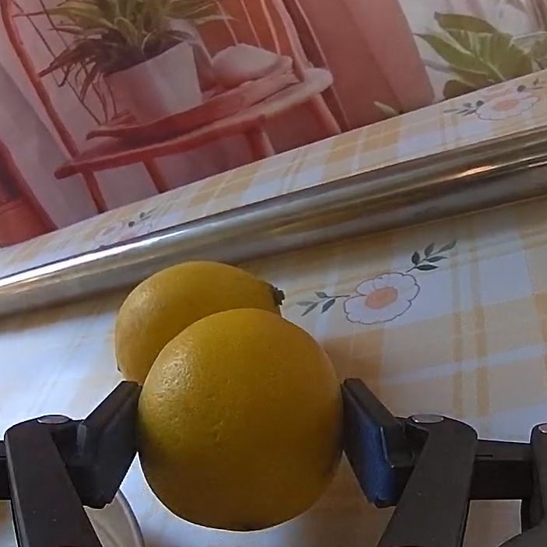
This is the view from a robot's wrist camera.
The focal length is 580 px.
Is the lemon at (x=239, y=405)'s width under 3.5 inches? Yes
